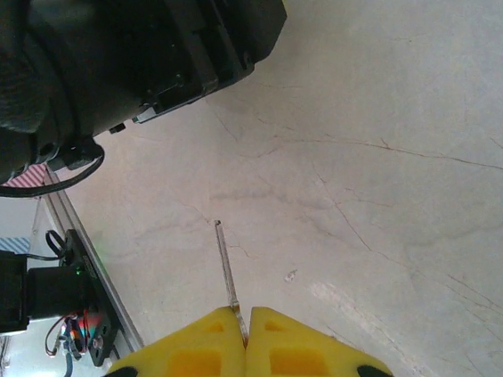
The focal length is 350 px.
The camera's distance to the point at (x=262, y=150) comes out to 24 centimetres.
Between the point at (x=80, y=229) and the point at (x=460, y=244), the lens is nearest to the point at (x=460, y=244).
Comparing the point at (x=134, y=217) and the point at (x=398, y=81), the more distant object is the point at (x=134, y=217).
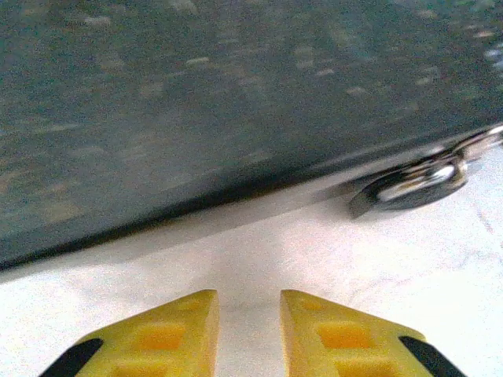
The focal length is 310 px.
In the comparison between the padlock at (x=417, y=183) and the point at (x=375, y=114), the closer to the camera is the point at (x=375, y=114).
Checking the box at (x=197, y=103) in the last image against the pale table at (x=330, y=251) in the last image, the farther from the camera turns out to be the pale table.
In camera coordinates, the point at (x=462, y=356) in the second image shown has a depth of 12 centimetres.
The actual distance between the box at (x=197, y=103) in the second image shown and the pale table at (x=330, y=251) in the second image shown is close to 10 centimetres.
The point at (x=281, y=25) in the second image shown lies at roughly 5 centimetres from the camera.
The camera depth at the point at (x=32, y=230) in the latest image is 5 centimetres.
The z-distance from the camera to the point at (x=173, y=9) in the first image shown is 13 centimetres.
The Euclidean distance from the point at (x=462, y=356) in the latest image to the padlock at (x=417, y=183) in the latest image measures 9 centimetres.
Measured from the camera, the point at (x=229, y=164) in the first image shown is 26 centimetres away.
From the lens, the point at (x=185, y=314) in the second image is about 7 centimetres away.
